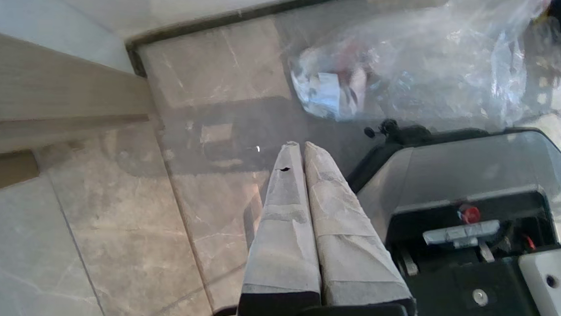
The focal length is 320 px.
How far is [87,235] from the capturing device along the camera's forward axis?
0.700 m

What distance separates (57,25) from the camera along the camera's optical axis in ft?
1.221

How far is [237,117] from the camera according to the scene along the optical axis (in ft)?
2.296

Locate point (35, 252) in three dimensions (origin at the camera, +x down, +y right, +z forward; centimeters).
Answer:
(21.0, -54.6, 69.0)

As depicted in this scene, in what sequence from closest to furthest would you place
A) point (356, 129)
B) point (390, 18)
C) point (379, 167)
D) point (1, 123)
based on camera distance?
point (1, 123) < point (379, 167) < point (390, 18) < point (356, 129)

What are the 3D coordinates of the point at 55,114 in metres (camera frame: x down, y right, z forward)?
(-0.043, -0.220, 0.310)

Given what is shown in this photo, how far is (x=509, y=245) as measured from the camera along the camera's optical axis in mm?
546

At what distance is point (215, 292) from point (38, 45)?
0.610 metres

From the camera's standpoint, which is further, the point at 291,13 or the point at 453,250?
the point at 291,13

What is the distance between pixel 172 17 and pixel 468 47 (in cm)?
50.8

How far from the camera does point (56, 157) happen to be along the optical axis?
0.661 m

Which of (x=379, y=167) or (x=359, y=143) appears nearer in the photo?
(x=379, y=167)

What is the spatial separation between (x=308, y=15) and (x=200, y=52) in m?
0.240

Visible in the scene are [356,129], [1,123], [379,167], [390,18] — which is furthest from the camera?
[356,129]

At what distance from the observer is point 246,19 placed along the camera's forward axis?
2.208 feet

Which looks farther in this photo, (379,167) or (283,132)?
(283,132)

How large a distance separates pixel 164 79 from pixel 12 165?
0.328 meters

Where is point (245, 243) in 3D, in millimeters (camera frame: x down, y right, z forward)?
(199, -82, 734)

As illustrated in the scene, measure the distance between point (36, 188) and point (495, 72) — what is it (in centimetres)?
89.2

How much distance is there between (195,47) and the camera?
2.203ft

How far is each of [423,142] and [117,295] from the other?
735 millimetres

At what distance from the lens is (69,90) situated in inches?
13.66

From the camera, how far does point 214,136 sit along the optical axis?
69.8cm
